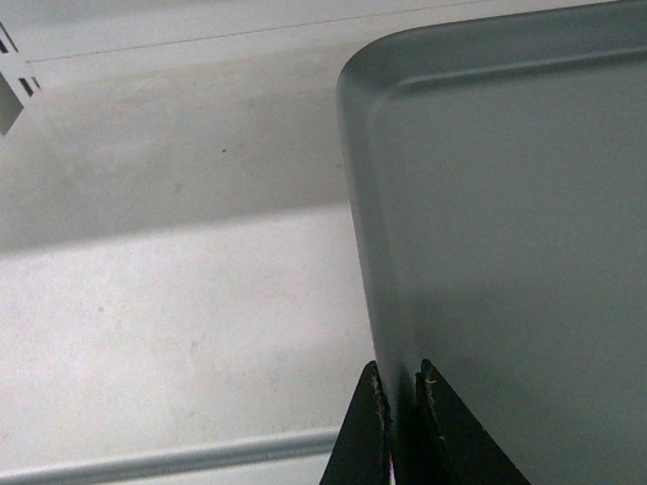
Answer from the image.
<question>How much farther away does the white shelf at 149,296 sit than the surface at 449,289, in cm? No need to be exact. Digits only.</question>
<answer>16</answer>
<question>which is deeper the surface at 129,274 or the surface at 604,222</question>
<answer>surface at 129,274</answer>
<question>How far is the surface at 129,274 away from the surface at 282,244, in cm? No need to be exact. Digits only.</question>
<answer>9</answer>
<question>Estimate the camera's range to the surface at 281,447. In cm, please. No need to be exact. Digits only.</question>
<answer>19</answer>
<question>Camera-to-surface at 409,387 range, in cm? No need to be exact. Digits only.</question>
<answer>10</answer>
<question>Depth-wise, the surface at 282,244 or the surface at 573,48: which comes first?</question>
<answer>surface at 573,48</answer>
